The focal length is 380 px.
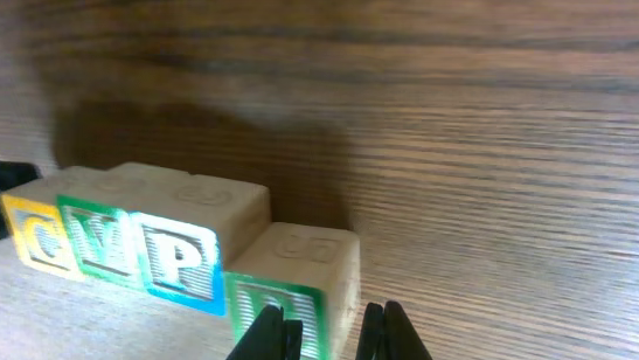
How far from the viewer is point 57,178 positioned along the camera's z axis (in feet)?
0.43

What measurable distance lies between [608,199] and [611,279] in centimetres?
2.3

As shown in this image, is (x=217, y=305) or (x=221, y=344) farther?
(x=221, y=344)

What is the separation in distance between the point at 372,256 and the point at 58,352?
0.720ft

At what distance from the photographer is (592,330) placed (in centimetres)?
10.4

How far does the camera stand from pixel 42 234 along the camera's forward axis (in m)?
0.12

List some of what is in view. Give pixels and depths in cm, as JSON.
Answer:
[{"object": "green-framed block", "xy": [308, 276], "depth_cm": 9.8}, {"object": "wooden counter", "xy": [497, 154], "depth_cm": 9.6}]

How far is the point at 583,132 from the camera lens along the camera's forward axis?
3.47 inches

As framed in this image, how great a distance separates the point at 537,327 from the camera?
4.30 inches

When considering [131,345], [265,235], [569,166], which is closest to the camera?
[569,166]

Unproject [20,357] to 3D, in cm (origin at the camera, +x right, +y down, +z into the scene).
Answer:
(-20.2, 12.0, 24.4)

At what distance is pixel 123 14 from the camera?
0.391 ft

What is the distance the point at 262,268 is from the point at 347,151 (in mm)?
40

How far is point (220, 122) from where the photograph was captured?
0.397ft

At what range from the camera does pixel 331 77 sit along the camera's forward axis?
0.10 m

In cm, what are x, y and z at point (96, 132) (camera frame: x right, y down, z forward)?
(-8.6, -1.8, 14.2)

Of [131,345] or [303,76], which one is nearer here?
[303,76]

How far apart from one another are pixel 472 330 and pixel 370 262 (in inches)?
1.46
